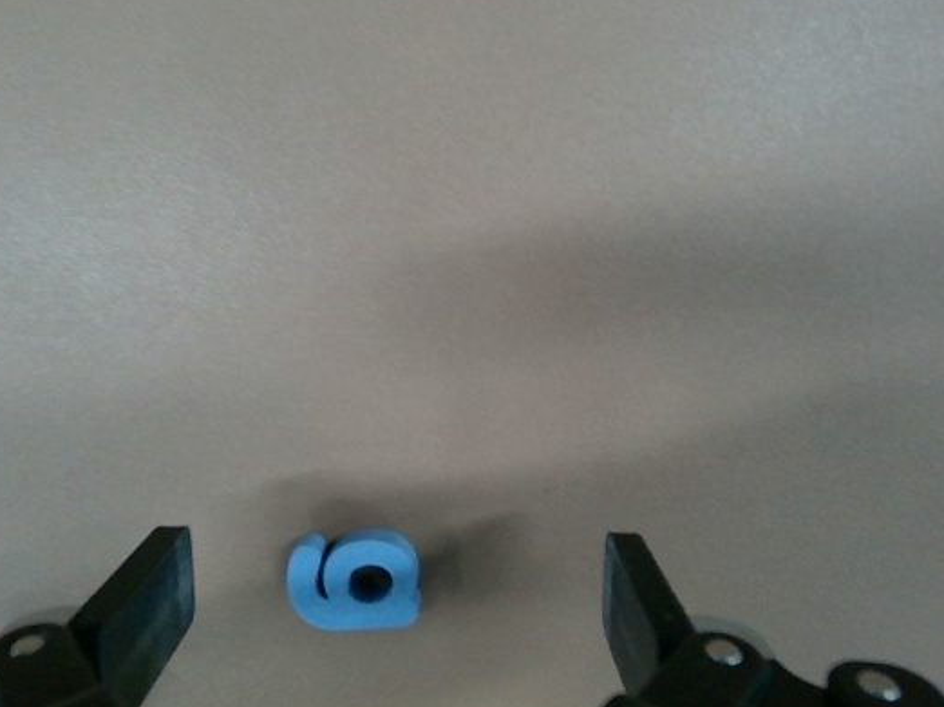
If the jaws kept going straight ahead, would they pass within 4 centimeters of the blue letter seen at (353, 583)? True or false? True.
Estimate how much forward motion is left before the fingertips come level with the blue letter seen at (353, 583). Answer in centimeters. About 1.5 centimeters.
